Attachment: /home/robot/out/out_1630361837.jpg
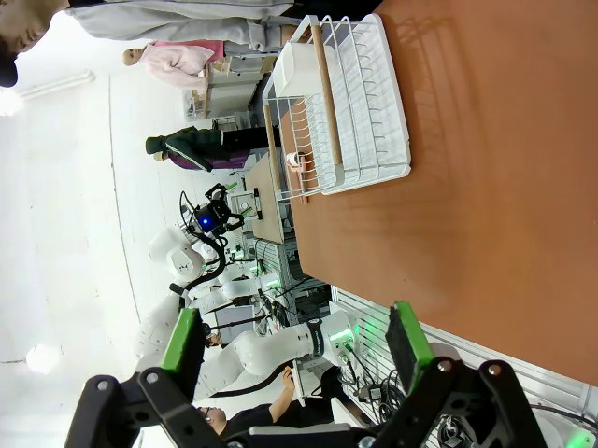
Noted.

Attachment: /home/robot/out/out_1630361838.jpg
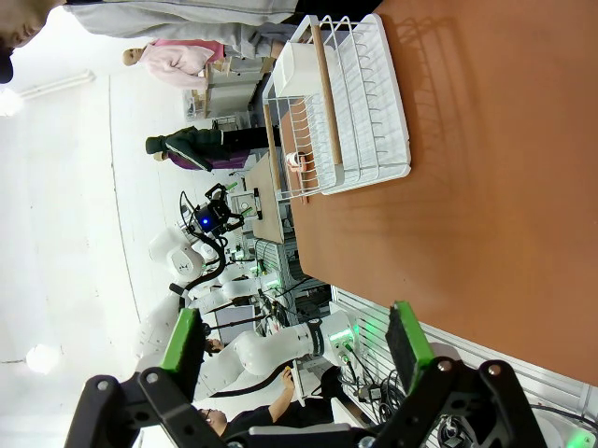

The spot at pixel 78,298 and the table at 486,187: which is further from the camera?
spot at pixel 78,298

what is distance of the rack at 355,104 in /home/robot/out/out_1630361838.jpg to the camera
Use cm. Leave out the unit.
71.8

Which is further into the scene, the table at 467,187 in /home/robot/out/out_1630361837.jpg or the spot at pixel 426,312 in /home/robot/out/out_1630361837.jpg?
spot at pixel 426,312 in /home/robot/out/out_1630361837.jpg

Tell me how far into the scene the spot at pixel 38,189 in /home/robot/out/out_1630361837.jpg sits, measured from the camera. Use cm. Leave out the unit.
289.1

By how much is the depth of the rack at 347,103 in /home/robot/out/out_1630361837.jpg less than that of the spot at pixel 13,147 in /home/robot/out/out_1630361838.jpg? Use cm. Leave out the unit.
203.4

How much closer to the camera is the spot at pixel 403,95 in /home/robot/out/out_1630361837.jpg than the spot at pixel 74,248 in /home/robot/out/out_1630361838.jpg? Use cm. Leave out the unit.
244.8

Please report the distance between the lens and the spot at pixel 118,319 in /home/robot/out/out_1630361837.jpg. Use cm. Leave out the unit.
310.5

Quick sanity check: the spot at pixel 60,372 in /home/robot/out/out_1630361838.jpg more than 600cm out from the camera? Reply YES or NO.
NO

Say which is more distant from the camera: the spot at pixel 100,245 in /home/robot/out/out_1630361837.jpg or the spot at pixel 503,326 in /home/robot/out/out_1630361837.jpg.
spot at pixel 100,245 in /home/robot/out/out_1630361837.jpg

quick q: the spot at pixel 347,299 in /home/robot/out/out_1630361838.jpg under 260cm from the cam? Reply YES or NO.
YES

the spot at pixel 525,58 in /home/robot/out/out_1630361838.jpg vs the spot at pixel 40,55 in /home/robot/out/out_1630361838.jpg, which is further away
spot at pixel 40,55 in /home/robot/out/out_1630361838.jpg

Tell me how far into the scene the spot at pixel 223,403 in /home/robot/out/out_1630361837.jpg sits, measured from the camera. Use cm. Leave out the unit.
306.5

